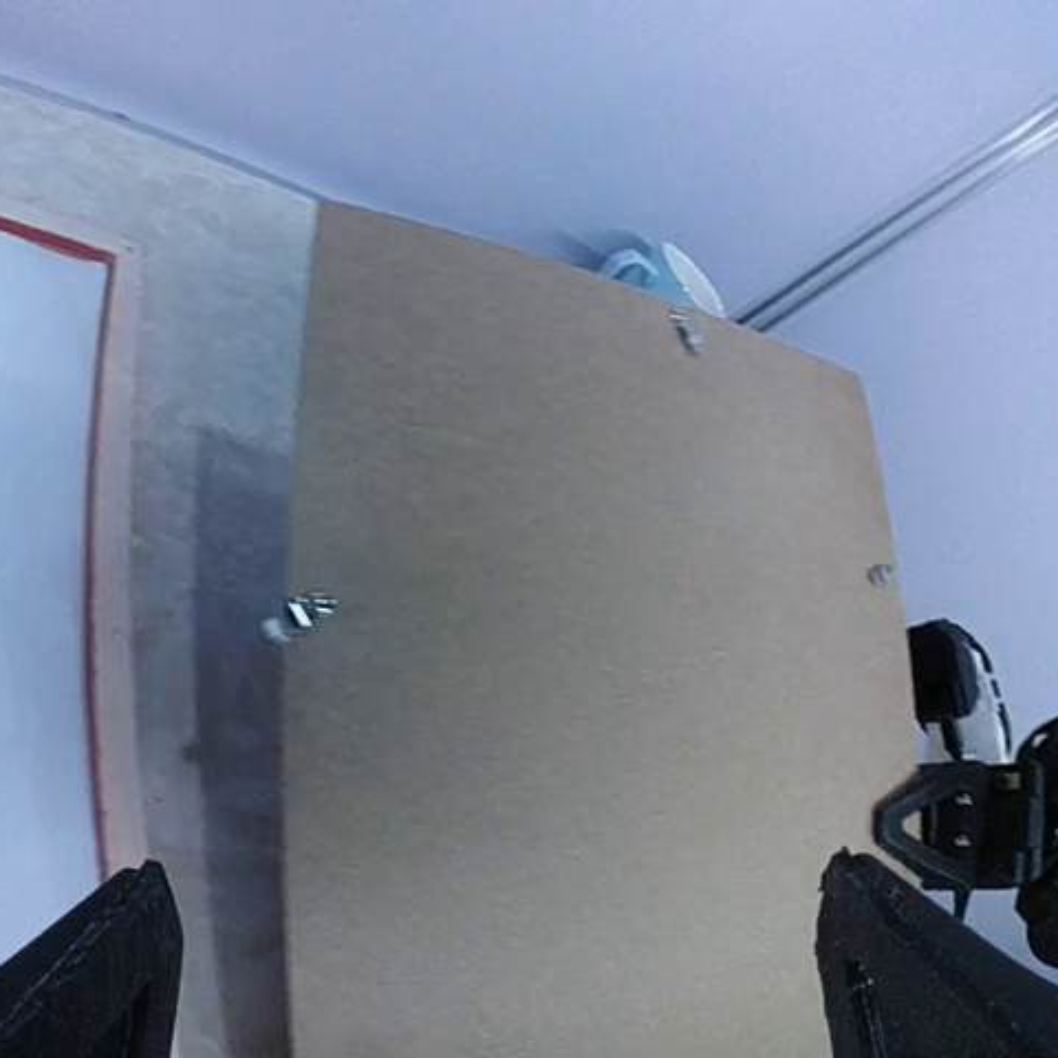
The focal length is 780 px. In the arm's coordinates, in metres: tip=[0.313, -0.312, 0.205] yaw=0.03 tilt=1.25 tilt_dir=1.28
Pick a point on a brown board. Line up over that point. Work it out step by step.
Brown board: at (598, 706)
Going straight down, the gripper lands at: (88, 960)
Gap right in the image ≈ 0.112 m
Gap up in the image ≈ 0.090 m
Image right, in the arm's axes = (cos(yaw), sin(yaw)) = (cos(0.03), sin(0.03)) = (1.000, 0.030)
Image up, in the arm's axes = (-sin(yaw), cos(yaw)) = (-0.030, 1.000)
Move = gap right * image right + gap up * image up = 0.112 * (1.000, 0.030) + 0.090 * (-0.030, 1.000) = (0.109, 0.093) m
New position = tip + move = (0.313, -0.312) + (0.109, 0.093) = (0.422, -0.219) m
Length of the move = sqrt(0.109^2 + 0.093^2) = 0.143 m
Lined up already (within 0.02 m)? 0.143 >= 0.02, so no
